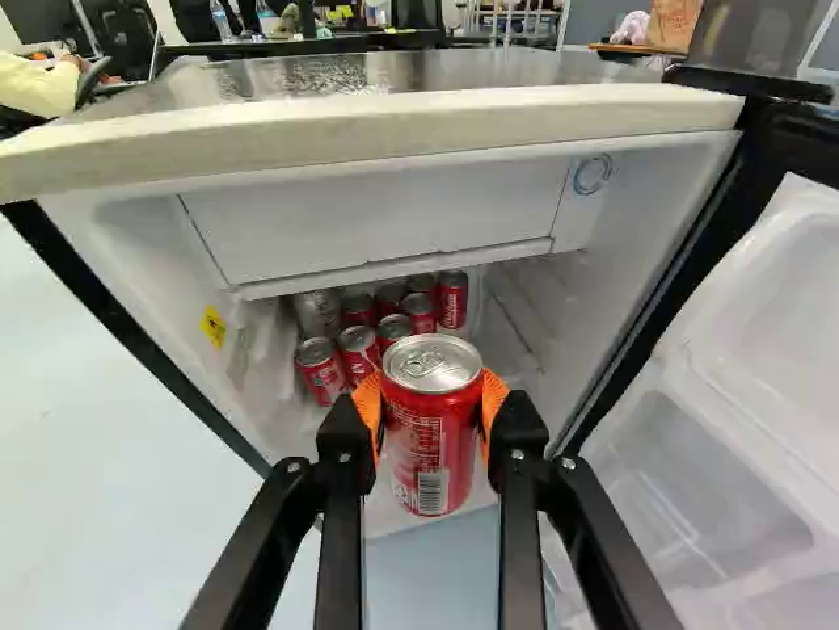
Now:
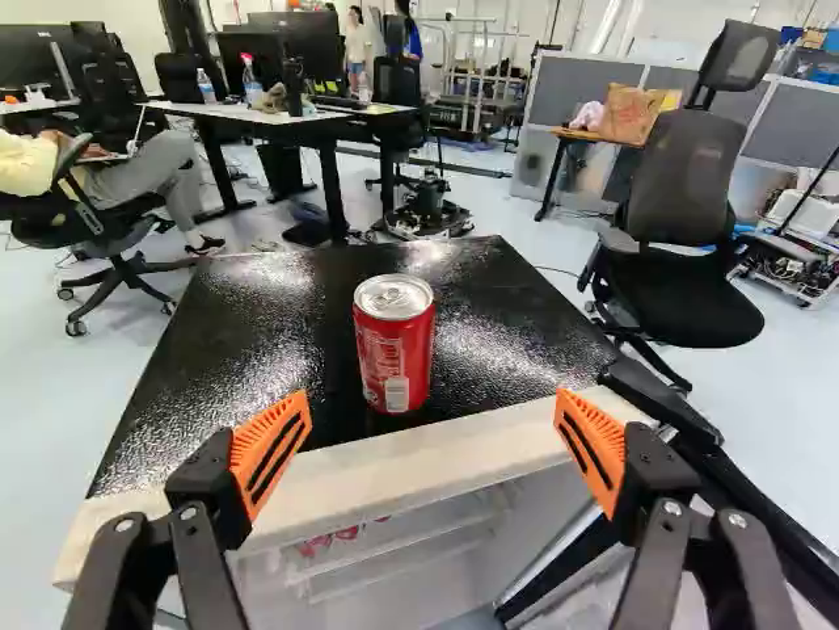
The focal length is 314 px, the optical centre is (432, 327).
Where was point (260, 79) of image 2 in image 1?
[272, 7]
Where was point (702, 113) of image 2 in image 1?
out of view
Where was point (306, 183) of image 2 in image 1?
hidden
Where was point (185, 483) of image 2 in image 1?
on the gripper
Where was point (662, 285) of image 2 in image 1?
hidden
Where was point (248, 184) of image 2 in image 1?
hidden
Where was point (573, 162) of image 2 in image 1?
hidden
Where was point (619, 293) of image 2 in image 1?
hidden
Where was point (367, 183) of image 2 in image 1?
hidden
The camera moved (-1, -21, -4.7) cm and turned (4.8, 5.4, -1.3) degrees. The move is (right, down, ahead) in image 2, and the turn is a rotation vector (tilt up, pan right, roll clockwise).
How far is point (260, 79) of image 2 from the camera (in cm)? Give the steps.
Match in image 1: (272, 7)
Lens distortion: too large to triangulate
Estimated depth ≈ 172.6 cm
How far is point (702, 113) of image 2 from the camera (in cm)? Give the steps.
Match in image 1: out of view, so can't triangulate
Estimated depth ≈ 106.7 cm
